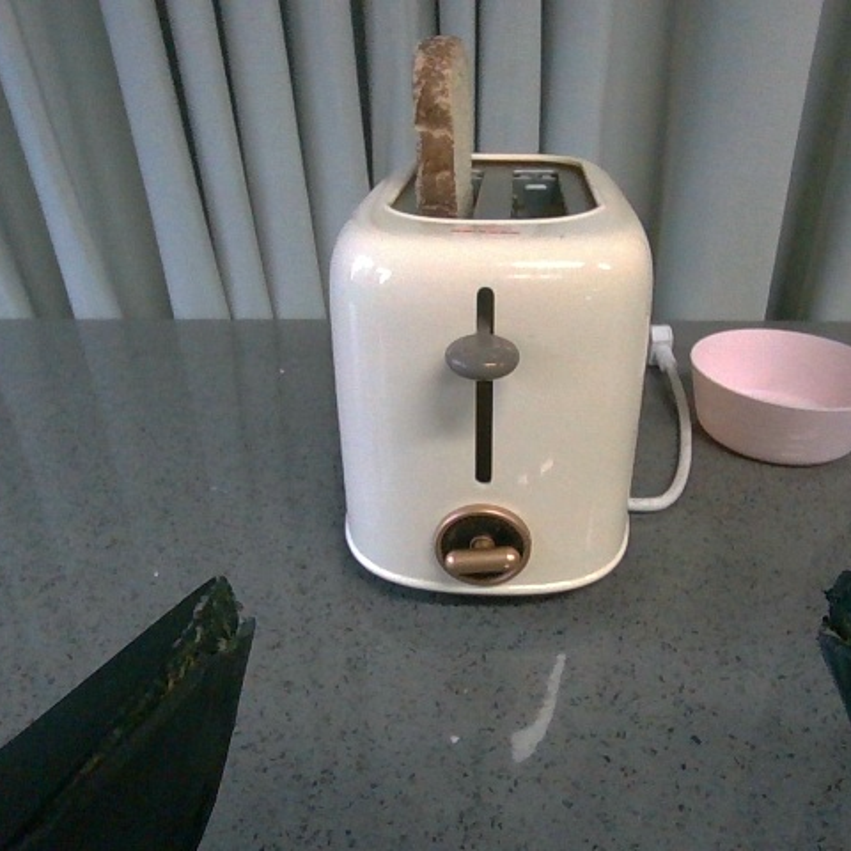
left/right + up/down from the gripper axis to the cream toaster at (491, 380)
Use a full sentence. The alignment correction needed for the cream toaster at (491, 380) in the tool frame is 0.4 centimeters to the right and 3.8 centimeters down.
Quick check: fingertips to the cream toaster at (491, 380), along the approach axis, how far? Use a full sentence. The along-axis distance from the fingertips to the cream toaster at (491, 380) works out to 14.8 centimeters.
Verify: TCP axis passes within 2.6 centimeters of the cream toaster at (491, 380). no
